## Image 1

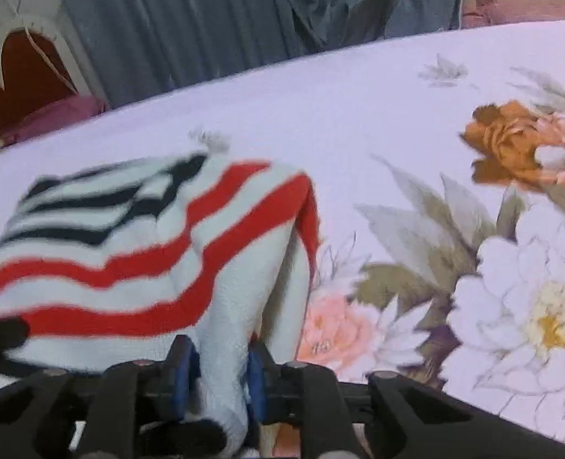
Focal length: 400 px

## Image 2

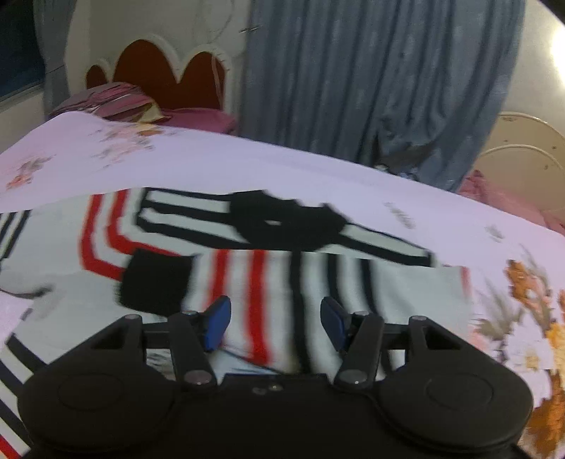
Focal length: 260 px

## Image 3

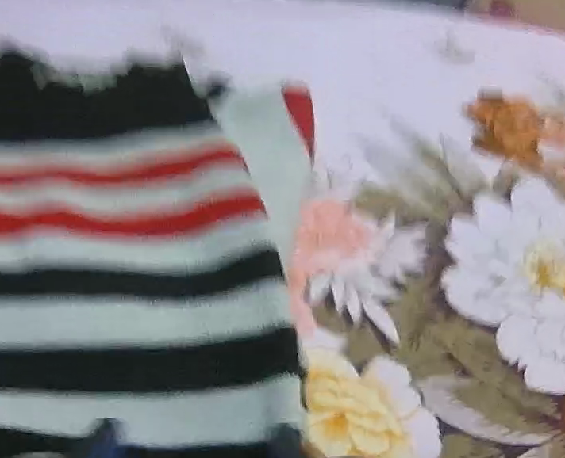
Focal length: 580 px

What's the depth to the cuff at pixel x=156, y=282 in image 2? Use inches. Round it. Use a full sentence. The cuff at pixel x=156, y=282 in image 2 has a depth from the camera of 9 inches.
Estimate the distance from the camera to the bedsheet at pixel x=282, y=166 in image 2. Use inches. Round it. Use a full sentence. The estimated depth of the bedsheet at pixel x=282, y=166 in image 2 from the camera is 17 inches.
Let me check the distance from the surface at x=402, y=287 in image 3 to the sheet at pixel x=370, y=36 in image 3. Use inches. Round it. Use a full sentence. The distance from the surface at x=402, y=287 in image 3 to the sheet at pixel x=370, y=36 in image 3 is 11 inches.
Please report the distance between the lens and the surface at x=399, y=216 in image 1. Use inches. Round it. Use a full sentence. The surface at x=399, y=216 in image 1 has a depth from the camera of 9 inches.
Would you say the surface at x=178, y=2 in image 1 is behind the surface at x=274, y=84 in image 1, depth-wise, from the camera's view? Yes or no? yes
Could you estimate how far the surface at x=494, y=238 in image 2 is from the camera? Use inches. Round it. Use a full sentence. The depth of the surface at x=494, y=238 in image 2 is 14 inches.
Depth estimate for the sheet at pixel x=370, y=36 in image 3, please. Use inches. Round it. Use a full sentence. The sheet at pixel x=370, y=36 in image 3 sits 19 inches from the camera.
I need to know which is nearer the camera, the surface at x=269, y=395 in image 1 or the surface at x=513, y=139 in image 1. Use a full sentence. Of the two, the surface at x=269, y=395 in image 1 and the surface at x=513, y=139 in image 1, the one nearest the camera is the surface at x=269, y=395 in image 1.
